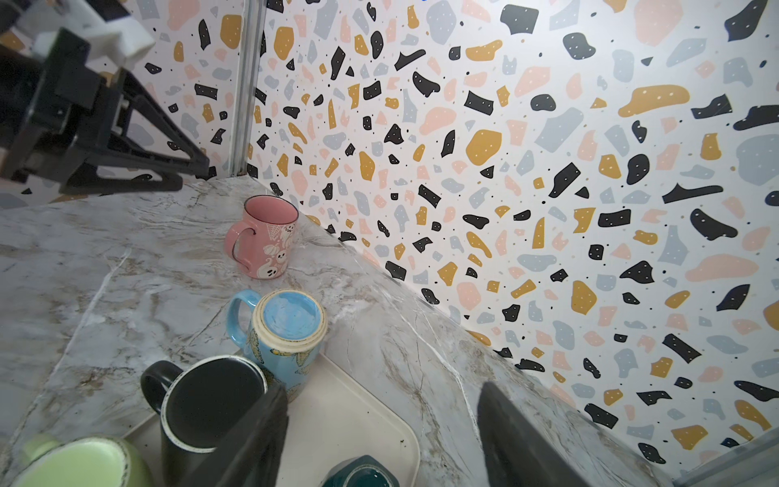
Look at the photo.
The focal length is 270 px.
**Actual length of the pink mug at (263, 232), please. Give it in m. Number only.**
0.139

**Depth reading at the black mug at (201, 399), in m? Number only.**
0.235

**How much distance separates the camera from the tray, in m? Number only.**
0.355

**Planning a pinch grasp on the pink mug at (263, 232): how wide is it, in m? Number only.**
0.099

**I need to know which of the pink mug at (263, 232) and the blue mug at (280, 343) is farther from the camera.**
pink mug

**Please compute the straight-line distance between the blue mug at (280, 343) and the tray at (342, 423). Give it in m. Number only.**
0.152

